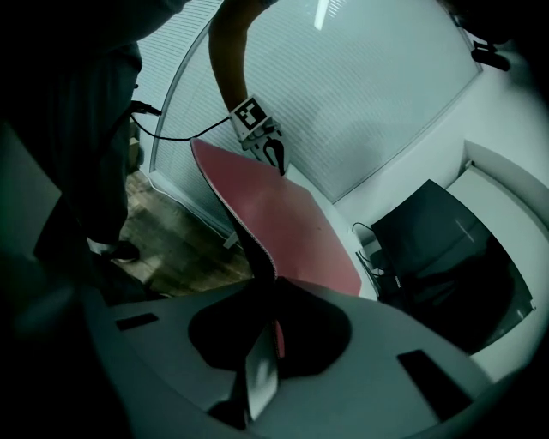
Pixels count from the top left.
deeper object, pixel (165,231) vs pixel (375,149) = pixel (165,231)
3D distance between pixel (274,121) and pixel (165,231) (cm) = 98.3
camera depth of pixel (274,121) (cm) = 26.5
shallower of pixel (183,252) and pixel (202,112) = pixel (202,112)
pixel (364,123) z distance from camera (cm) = 45.4
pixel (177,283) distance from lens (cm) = 63.7
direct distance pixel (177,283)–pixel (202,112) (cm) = 102.7
